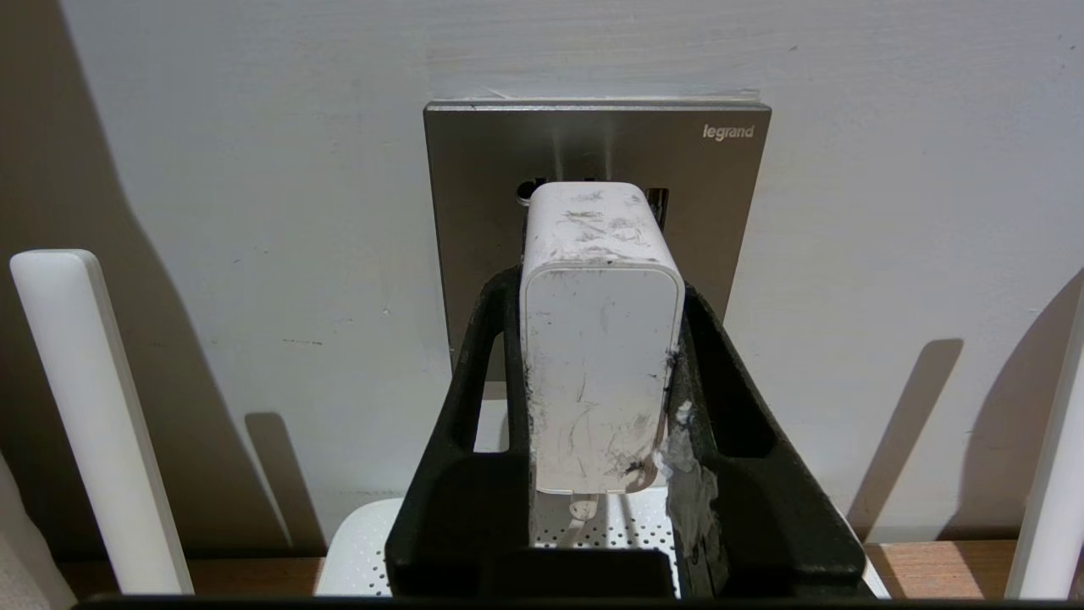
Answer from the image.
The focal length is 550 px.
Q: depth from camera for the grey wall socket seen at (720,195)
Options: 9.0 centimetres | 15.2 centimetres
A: 15.2 centimetres
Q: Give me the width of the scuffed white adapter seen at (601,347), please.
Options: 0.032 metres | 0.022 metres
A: 0.032 metres
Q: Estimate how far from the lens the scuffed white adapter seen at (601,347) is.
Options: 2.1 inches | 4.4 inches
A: 4.4 inches
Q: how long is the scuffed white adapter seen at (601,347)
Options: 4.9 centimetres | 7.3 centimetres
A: 7.3 centimetres
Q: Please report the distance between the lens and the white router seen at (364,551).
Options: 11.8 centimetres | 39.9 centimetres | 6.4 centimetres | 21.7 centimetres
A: 21.7 centimetres
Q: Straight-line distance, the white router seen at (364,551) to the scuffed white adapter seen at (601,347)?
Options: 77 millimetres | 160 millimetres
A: 160 millimetres
